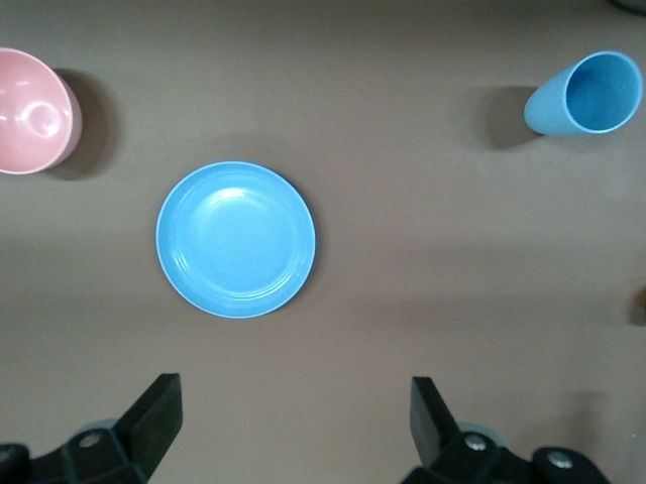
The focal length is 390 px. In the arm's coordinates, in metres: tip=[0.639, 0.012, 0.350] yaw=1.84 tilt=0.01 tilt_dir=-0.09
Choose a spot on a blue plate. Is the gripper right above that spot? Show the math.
Blue plate: pixel (236, 241)
Where the gripper would land: (315, 257)
Gap right in the picture ≈ -0.101 m
Gap up in the picture ≈ 0.020 m
Picture right, in the arm's axes = (cos(yaw), sin(yaw)) = (cos(1.84), sin(1.84)) = (-0.266, 0.964)
Picture up, in the arm's axes = (-sin(yaw), cos(yaw)) = (-0.964, -0.266)
Move = gap right * picture right + gap up * picture up = -0.101 * (-0.266, 0.964) + 0.020 * (-0.964, -0.266) = (0.008, -0.103) m
Target = tip + move = (0.639, 0.012) + (0.008, -0.103) = (0.647, -0.091) m
Distance to move = sqrt(0.008^2 + (-0.103)^2) = 0.103 m
Lined up (within 0.02 m)? 0.103 >= 0.02, so no
